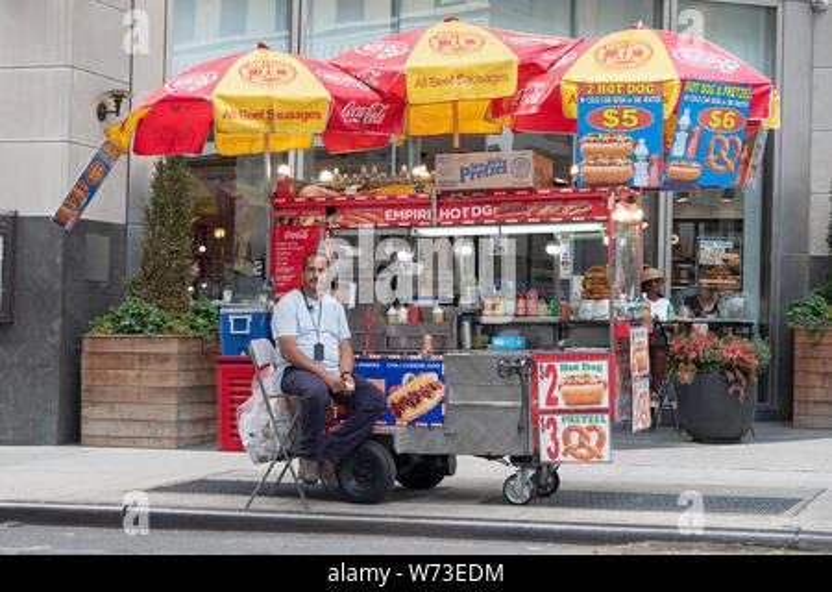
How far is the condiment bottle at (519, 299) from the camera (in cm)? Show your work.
Edges: (521, 288), (520, 315)
Actual size: about 21.3 cm
Size in the image = sqrt((521 - 520)^2 + (315 - 288)^2) = 27 px
Focal length: about 1130 px
Distance from the camera = focal length * actual size / size in the image = 1130 * 21.3 / 27 = 891.4 cm
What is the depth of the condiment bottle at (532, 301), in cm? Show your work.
Edges: (532, 288), (531, 315)
Actual size: about 21.6 cm
Size in the image = sqrt((532 - 531)^2 + (315 - 288)^2) = 27 px
Distance from the camera = focal length * actual size / size in the image = 1130 * 21.6 / 27 = 904.0 cm
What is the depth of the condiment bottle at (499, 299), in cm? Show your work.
Edges: (499, 288), (499, 315)
Actual size: about 21.3 cm
Size in the image = 315 - 288 = 27 px
Distance from the camera = focal length * actual size / size in the image = 1130 * 21.3 / 27 = 891.4 cm
